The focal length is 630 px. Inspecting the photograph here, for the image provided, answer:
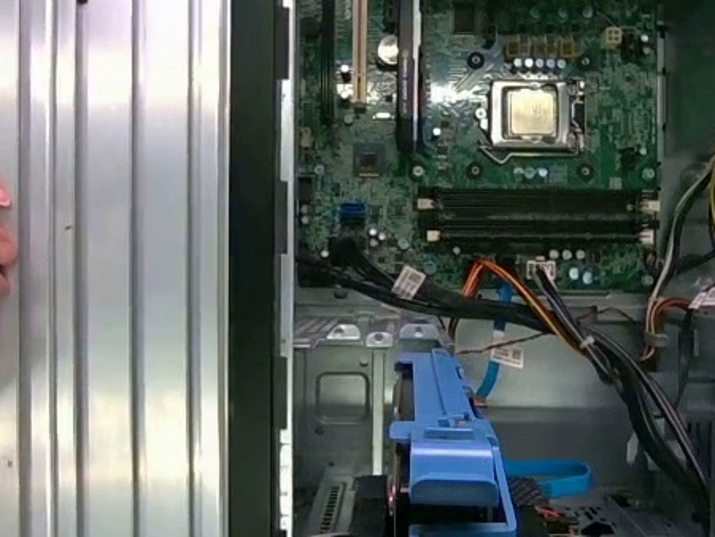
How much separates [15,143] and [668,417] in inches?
18.37

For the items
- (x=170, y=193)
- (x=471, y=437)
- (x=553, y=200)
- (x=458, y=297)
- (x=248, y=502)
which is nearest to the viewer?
(x=471, y=437)

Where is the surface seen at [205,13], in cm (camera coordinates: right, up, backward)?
(-10.8, 18.2, -45.6)

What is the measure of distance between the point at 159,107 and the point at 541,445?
363mm

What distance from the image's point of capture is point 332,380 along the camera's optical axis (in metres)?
0.448

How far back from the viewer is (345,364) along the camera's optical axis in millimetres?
446

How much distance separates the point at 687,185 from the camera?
16.68 inches

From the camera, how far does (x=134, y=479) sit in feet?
1.490

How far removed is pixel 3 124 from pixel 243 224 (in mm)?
289

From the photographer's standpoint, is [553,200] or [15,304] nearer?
[553,200]

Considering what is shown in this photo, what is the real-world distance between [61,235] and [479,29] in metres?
0.327

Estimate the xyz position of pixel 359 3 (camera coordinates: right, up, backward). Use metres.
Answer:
(0.002, 0.181, -0.429)

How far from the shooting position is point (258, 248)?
274 mm

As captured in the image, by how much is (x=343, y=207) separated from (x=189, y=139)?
0.123 metres

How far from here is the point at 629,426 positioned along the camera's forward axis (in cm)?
43.6

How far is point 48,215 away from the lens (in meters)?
0.460

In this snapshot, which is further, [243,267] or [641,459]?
[641,459]

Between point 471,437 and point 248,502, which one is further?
point 248,502

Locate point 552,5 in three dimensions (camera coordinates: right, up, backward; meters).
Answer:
(0.134, 0.181, -0.422)

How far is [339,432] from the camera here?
44.7 cm

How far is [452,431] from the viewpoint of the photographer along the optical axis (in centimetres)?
13.9

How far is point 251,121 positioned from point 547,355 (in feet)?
0.905

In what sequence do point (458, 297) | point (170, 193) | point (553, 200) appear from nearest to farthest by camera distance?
point (458, 297)
point (553, 200)
point (170, 193)
